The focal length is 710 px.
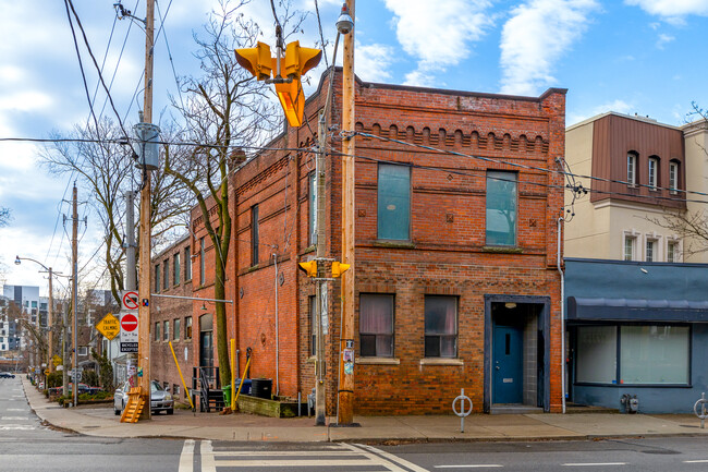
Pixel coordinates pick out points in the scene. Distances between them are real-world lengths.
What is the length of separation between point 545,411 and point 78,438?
11.5m

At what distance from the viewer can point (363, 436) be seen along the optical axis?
46.9ft

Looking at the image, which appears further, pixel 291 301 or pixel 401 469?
pixel 291 301

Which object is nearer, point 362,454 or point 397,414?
point 362,454

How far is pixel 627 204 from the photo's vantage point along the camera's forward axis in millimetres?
27500

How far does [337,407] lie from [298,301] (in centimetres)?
405

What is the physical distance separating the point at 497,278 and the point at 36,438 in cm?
1166

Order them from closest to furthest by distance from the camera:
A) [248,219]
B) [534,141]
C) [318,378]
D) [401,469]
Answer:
[401,469] < [318,378] < [534,141] < [248,219]

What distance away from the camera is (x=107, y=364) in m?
50.7

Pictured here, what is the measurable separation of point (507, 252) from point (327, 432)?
23.4 feet

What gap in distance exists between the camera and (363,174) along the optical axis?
1834 cm

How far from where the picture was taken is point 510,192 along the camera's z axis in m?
19.2

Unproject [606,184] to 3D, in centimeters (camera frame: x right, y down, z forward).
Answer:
(968, -196, 2727)

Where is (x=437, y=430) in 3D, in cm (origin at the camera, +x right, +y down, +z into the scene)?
(181, 421, 1541)

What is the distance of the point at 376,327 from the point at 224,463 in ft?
26.2

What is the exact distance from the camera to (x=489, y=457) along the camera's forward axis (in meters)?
12.1

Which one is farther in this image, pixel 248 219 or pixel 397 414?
pixel 248 219

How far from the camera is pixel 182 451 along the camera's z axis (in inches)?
487

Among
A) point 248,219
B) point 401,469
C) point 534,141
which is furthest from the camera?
point 248,219

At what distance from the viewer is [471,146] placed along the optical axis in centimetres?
1902

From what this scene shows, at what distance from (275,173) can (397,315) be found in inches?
280

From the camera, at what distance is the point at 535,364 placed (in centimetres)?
1927

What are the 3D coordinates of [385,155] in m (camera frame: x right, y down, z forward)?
(0.81, -2.10, 18.55)
